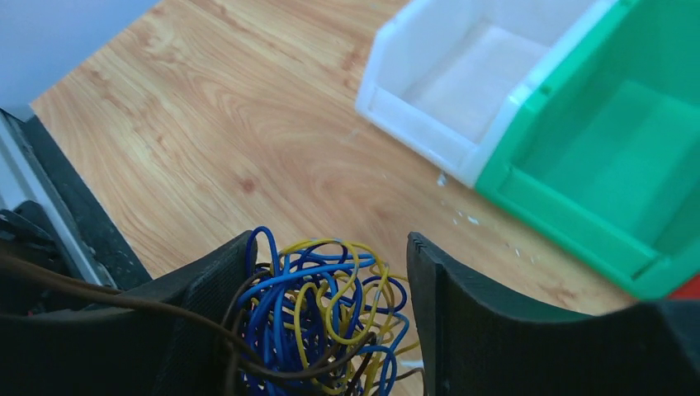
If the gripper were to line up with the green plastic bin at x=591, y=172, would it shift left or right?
right

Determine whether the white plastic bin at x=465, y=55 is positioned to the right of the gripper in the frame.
Yes.

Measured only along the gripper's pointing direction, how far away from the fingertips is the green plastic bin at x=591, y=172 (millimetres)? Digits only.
104

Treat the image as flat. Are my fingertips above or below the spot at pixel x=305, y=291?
Above.

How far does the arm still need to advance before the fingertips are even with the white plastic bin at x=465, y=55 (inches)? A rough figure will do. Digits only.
9

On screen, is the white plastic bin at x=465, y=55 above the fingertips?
Yes.

